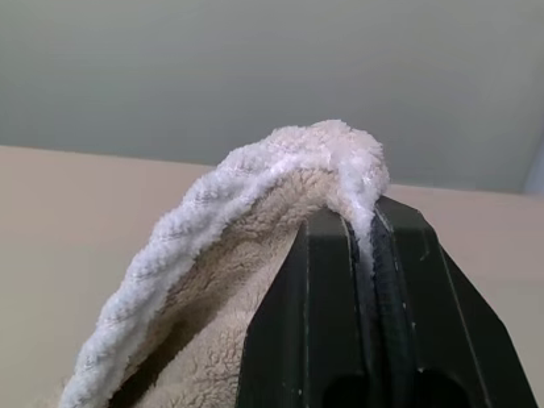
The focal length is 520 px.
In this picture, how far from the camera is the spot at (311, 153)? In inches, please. 3.8 in
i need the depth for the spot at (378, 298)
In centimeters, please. 7.7 cm
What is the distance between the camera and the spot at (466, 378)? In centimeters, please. 6.0 cm
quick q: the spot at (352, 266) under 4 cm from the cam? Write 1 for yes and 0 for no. 0
